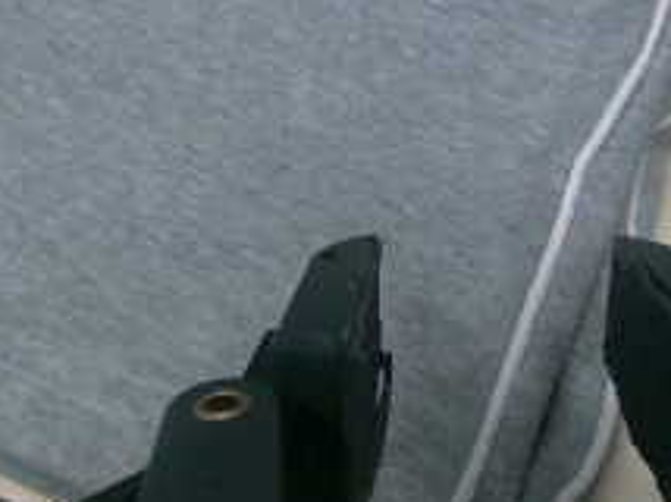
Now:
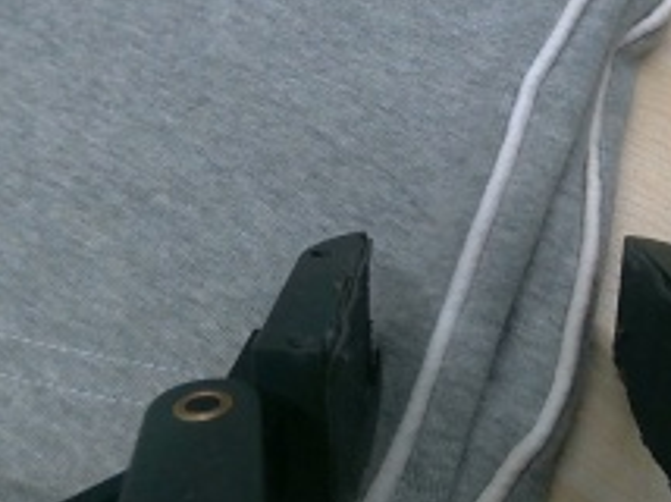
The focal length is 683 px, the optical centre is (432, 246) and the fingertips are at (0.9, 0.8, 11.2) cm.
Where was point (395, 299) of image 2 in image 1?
[455, 347]
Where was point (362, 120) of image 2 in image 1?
[426, 190]
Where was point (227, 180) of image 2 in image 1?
[306, 239]
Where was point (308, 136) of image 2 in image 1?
[378, 203]
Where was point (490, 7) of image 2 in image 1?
[540, 92]
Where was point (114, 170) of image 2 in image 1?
[206, 227]
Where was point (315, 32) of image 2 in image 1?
[384, 110]
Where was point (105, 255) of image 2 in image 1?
[197, 301]
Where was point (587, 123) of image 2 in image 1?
[628, 203]
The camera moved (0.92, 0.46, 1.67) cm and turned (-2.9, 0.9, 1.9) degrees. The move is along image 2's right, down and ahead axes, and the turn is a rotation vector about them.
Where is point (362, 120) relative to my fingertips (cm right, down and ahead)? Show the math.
Match in image 1: (426, 190)
Lens distortion: small
Without the rotation = (426, 190) rotated by (2.9, -0.9, -1.9) degrees = (413, 155)
Disparity in x = 413 - 362 = 51 px
Pixels from centre = 413 - 432 = -19 px
Depth = (focal length × move right - pixels from centre × move ahead) / disparity = (683 × 0.92 - (-19) × 1.67) / 51 = (628.36 - (-31.73)) / 51 = 660.09 / 51 = 12.9 cm
Right of the camera = (x - centre x) × depth / focal length = (362 - 432) × 12.9 / 683 = -1.3 cm
Down from the camera = (y - centre y) × depth / focal length = (120 - 246) × 12.9 / 683 = -2.4 cm
Offset = (right, down, depth) - fingertips = (-1.3, -2.4, 12.9) - (0.9, 0.8, 11.2) = (-2.2, -3.2, 1.7) cm
Is that point where the fingertips would close? no
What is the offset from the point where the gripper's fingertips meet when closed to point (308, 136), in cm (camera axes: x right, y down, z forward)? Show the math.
Match in image 1: (378, 203)
Lens distortion: small
Without the rotation = (378, 203) rotated by (2.9, -0.9, -1.9) degrees = (365, 170)
Disparity in x = 365 - 308 = 57 px
Pixels from centre = 365 - 432 = -67 px
Depth = (focal length × move right - pixels from centre × move ahead) / disparity = (683 × 0.92 - (-67) × 1.67) / 57 = (628.36 - (-111.89)) / 57 = 740.25 / 57 = 13.0 cm
Right of the camera = (x - centre x) × depth / focal length = (308 - 432) × 13.0 / 683 = -2.4 cm
Down from the camera = (y - centre y) × depth / focal length = (136 - 246) × 13.0 / 683 = -2.1 cm
Offset = (right, down, depth) - fingertips = (-2.4, -2.1, 13.0) - (0.9, 0.8, 11.2) = (-3.3, -2.9, 1.8) cm
Is that point where the fingertips would close? no
